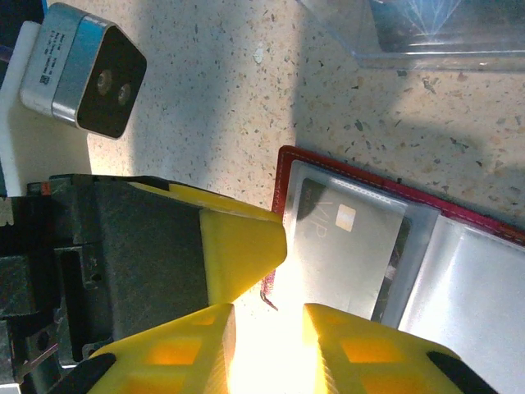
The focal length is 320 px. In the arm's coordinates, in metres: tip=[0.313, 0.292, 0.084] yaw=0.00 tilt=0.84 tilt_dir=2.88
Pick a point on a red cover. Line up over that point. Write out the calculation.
Red cover: pixel (289, 153)
Going straight down, the gripper lands at: (376, 255)
Gap right in the image ≈ -0.055 m
Gap up in the image ≈ 0.037 m
Image right, in the arm's axes = (cos(yaw), sin(yaw)) = (cos(0.00), sin(0.00)) = (1.000, 0.000)
Image up, in the arm's axes = (-sin(yaw), cos(yaw)) = (0.000, 1.000)
Move = gap right × image right + gap up × image up = -0.055 × (1.000, 0.000) + 0.037 × (0.000, 1.000) = (-0.055, 0.037) m
Goal = tip + move = (0.313, 0.292) + (-0.055, 0.037) = (0.258, 0.329) m
Distance to move = √((-0.055)² + 0.037²) = 0.066 m
Already lined up (within 0.02 m)? 0.066 ≥ 0.02, so no
